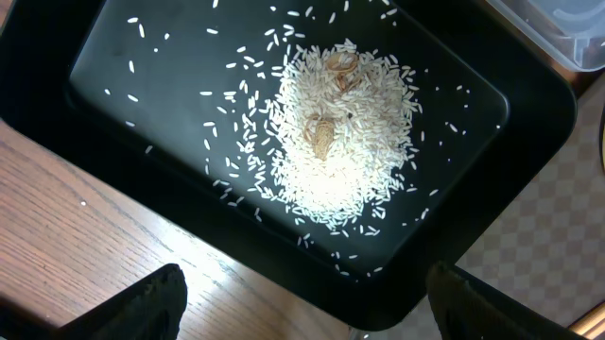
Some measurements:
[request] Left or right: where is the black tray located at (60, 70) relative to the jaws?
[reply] Left.
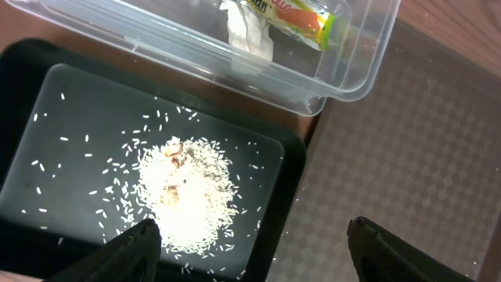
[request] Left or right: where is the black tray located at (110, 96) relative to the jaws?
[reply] Left.
